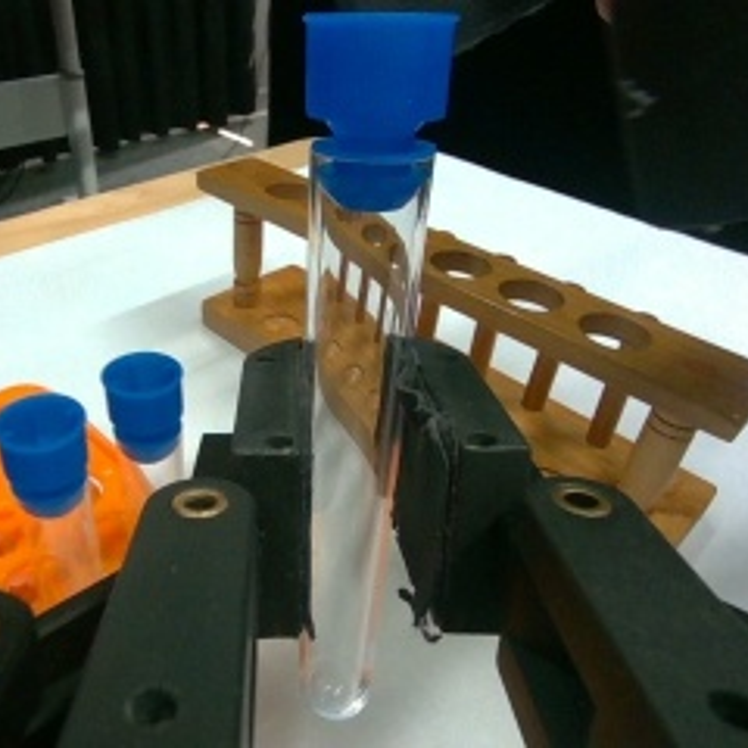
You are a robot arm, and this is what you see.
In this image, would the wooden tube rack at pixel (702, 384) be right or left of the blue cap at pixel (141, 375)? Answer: right
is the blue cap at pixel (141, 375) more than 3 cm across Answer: No.
